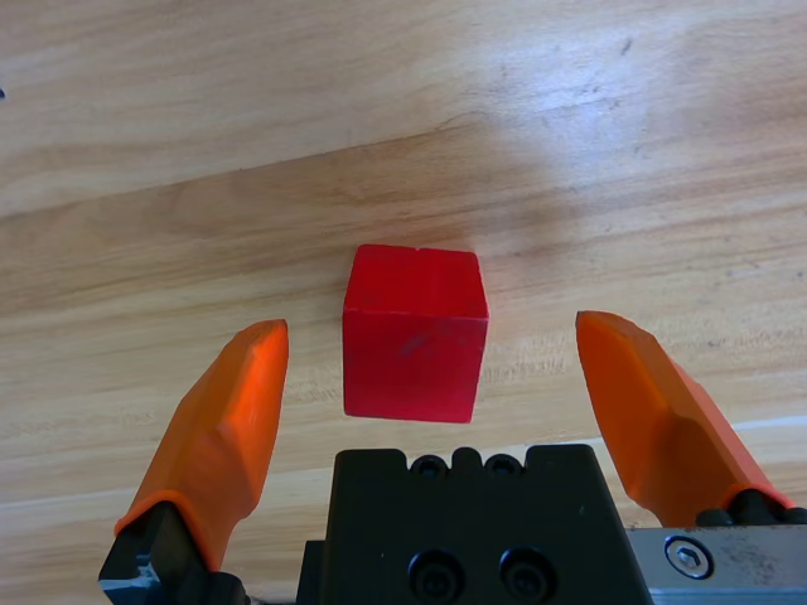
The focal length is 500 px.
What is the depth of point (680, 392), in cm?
9.8
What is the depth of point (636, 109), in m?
0.14
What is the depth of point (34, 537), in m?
0.27
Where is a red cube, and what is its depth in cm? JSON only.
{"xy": [416, 305], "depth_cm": 13.4}
